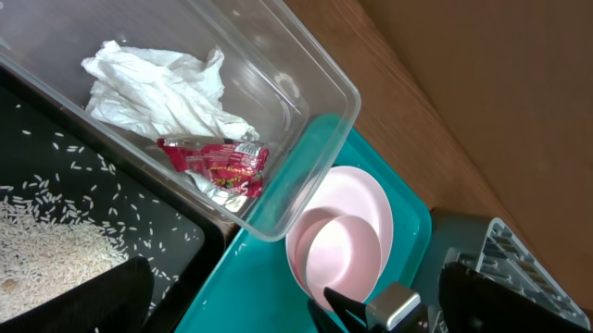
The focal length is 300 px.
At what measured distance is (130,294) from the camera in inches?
3.25

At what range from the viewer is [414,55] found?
49.7 cm

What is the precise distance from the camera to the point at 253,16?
12.21 inches

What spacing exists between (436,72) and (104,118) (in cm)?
48.0

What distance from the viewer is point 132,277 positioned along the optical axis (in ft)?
0.274

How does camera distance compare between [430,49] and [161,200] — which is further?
[430,49]

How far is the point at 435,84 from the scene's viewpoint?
1.712 feet

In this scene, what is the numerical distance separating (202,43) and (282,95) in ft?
0.362

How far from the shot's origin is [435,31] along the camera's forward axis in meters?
0.445

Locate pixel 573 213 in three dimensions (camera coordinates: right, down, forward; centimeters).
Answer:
(53.1, 8.8, 57.6)

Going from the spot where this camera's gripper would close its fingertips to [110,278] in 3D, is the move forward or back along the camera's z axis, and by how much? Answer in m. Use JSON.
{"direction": "back", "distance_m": 0.020}

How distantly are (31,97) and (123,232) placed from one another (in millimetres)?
141

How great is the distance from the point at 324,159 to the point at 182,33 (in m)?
0.206

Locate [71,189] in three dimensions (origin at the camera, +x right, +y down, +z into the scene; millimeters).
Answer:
(-205, 19, 269)

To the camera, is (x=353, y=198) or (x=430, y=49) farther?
(x=430, y=49)

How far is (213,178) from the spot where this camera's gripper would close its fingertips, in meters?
0.220

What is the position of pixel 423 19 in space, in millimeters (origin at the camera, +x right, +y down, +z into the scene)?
(186, -219, 441)

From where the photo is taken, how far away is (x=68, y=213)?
0.267m

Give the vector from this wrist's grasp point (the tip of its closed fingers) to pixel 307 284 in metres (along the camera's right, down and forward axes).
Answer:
(0.011, 0.105, 0.261)

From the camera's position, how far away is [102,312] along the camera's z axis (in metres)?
0.072

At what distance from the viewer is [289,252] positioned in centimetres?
36.4

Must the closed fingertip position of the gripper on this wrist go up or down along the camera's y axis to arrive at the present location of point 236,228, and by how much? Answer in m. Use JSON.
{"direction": "down", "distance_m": 0.036}

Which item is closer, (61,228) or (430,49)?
(61,228)

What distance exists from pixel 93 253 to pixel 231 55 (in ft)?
0.826

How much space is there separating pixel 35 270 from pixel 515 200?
793 mm

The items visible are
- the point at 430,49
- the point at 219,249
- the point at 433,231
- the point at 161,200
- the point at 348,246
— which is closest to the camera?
the point at 161,200

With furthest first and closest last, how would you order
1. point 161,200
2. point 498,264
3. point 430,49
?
point 498,264 → point 430,49 → point 161,200
